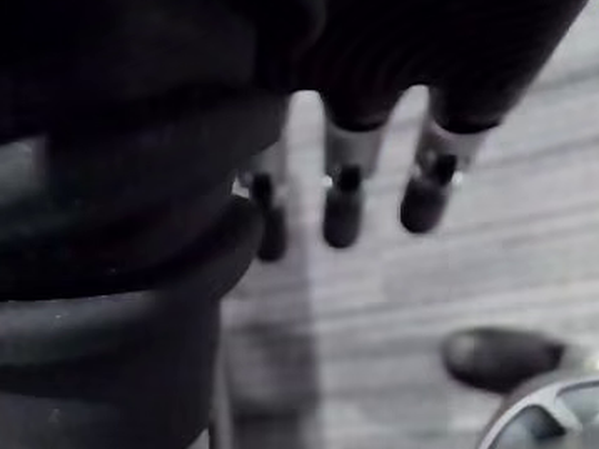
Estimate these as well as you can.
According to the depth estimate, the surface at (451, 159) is fifteen centimetres from the camera.
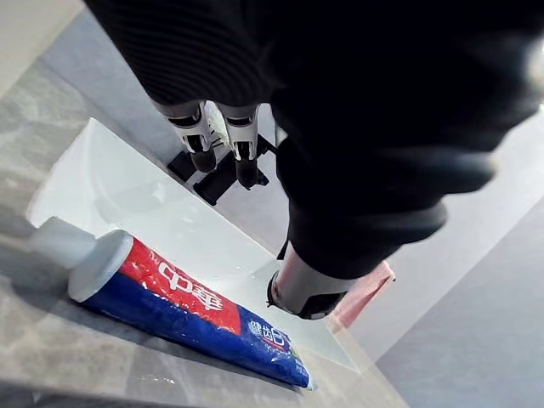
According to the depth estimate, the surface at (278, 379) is nineteen centimetres from the camera.
